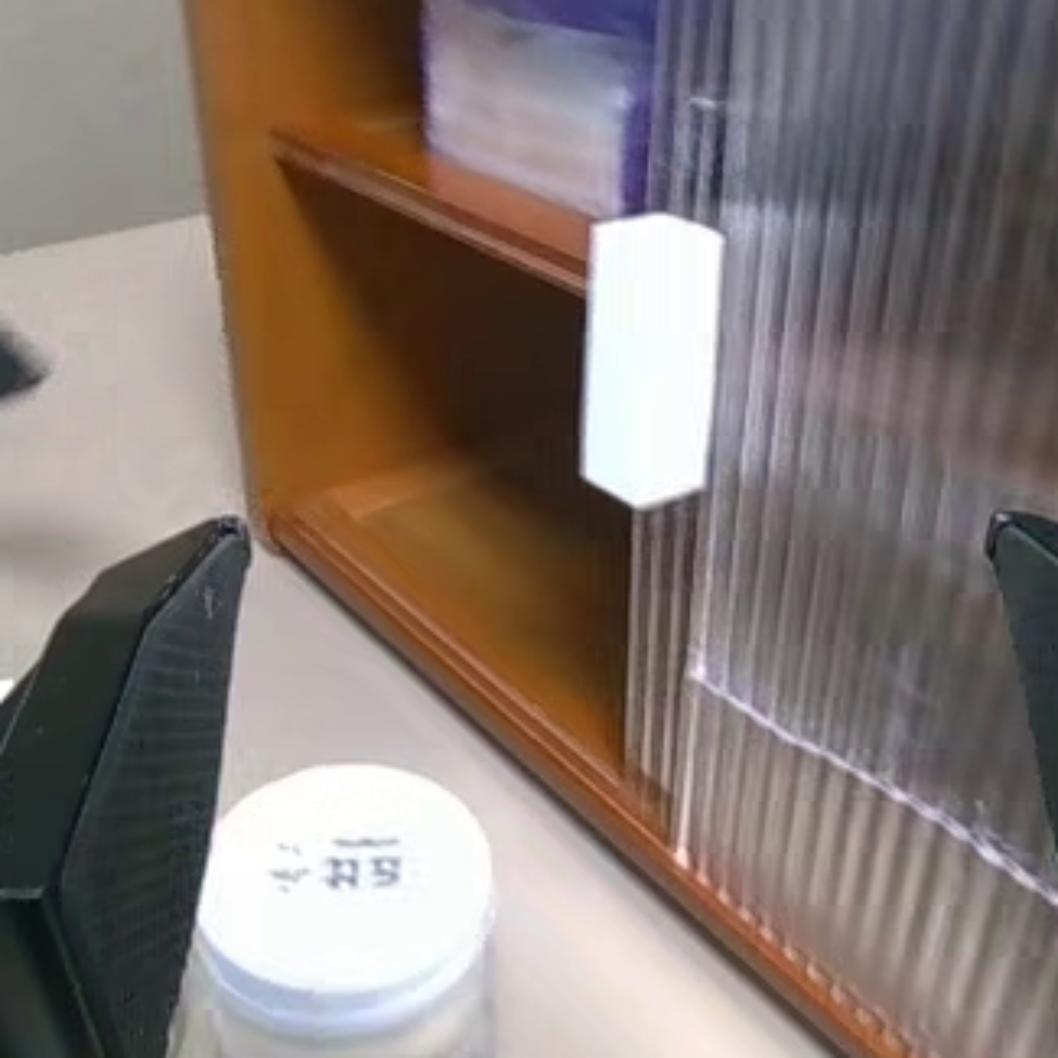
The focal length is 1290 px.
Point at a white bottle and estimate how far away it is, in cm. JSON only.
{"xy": [349, 870], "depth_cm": 20.3}
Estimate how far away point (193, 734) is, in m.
0.094
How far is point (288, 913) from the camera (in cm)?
19.6
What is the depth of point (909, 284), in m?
0.197
